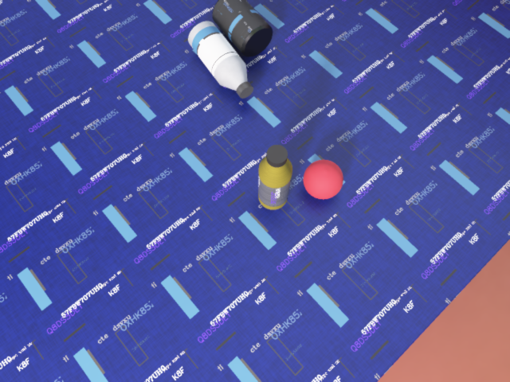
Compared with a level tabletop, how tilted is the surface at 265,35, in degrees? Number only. 90
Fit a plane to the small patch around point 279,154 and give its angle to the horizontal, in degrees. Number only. 0
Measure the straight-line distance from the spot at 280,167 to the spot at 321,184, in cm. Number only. 10.9
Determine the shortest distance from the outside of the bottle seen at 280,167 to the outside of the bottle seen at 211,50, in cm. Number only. 16.9
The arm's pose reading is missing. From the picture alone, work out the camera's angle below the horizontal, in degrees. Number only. 67
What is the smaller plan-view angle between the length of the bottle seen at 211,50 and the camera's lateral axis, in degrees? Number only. 57
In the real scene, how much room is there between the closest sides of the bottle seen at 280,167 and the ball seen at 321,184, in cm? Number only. 2.6
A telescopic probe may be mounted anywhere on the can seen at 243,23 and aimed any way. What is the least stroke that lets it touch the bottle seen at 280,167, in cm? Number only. 26.4
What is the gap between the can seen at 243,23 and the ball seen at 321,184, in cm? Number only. 26.7
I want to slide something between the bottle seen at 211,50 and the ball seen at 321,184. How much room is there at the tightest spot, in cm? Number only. 18.6
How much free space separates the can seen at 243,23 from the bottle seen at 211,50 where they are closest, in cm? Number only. 0.8
